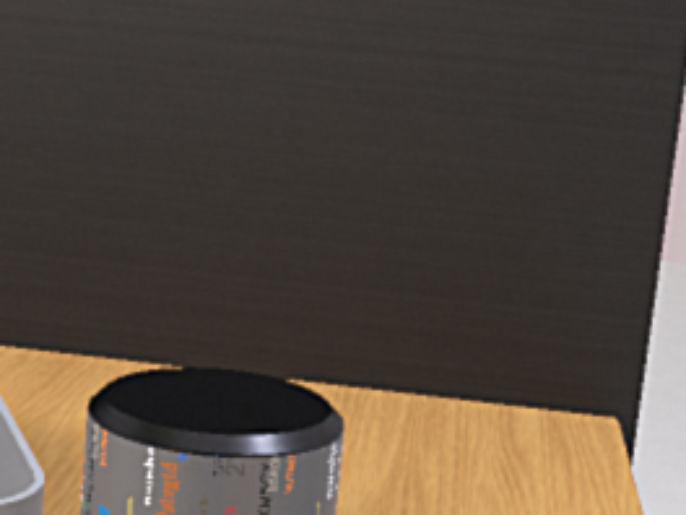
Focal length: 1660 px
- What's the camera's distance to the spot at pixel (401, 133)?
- 34.6 in
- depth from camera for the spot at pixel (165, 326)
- 35.8 in
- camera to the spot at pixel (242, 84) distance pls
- 34.6 in
